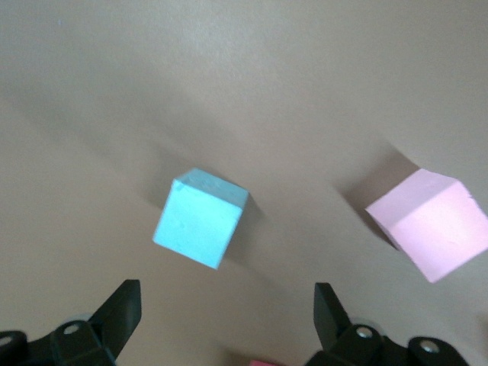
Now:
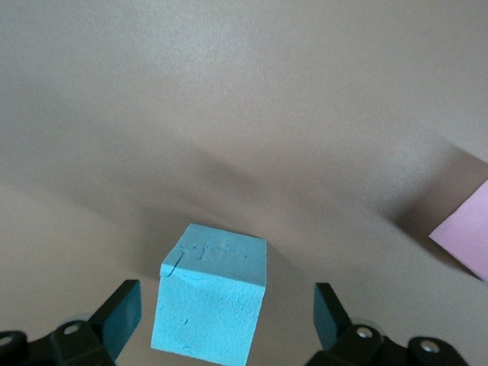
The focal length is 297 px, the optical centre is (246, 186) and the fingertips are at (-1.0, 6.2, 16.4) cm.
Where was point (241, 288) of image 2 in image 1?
[225, 207]
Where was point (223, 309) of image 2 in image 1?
[210, 220]
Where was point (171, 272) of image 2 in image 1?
[179, 186]
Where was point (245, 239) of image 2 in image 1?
[233, 186]
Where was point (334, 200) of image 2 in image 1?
[301, 169]
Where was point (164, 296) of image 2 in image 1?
[170, 203]
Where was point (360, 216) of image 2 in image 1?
[318, 185]
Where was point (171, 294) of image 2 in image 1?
[175, 203]
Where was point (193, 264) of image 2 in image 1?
[195, 186]
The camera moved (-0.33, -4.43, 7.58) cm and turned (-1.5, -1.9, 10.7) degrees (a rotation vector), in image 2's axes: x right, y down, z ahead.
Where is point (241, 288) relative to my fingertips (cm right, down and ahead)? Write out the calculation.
In image 1: (225, 207)
Lens distortion: small
Without the rotation = (225, 207) rotated by (1.5, 1.9, -10.7) degrees = (238, 202)
Disparity in y = 202 - 288 = -86 px
Pixels from centre = 202 - 186 = 16 px
Depth = (focal length · move down - pixels from centre · move ahead) / disparity = (297 · (-4.43) - 16 · 7.58) / (-86) = (-1315.71 - 121.28) / (-86) = -1436.99 / (-86) = 16.7 cm
Right of the camera = (x - centre x) · depth / focal length = (241 - 246) · 16.7 / 297 = -0.3 cm
Down from the camera = (y - centre y) · depth / focal length = (288 - 186) · 16.7 / 297 = 5.7 cm
From the fingertips = (right, down, depth) - fingertips = (-0.3, 5.7, 16.7) - (-1.0, 6.2, 16.4) = (0.7, -0.5, 0.3) cm
Between the fingers? yes
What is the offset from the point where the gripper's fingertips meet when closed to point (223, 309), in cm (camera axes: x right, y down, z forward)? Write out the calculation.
In image 1: (210, 220)
Lens distortion: small
Without the rotation = (210, 220) rotated by (1.5, 1.9, -10.7) degrees = (226, 217)
Disparity in y = 217 - 309 = -92 px
Pixels from centre = 217 - 186 = 31 px
Depth = (focal length · move down - pixels from centre · move ahead) / disparity = (297 · (-4.43) - 31 · 7.58) / (-92) = (-1315.71 - 234.98) / (-92) = -1550.69 / (-92) = 16.9 cm
Right of the camera = (x - centre x) · depth / focal length = (223 - 246) · 16.9 / 297 = -1.3 cm
Down from the camera = (y - centre y) · depth / focal length = (309 - 186) · 16.9 / 297 = 7.0 cm
From the fingertips = (right, down, depth) - fingertips = (-1.3, 7.0, 16.9) - (-1.0, 6.2, 16.4) = (-0.3, 0.8, 0.5) cm
Between the fingers? yes
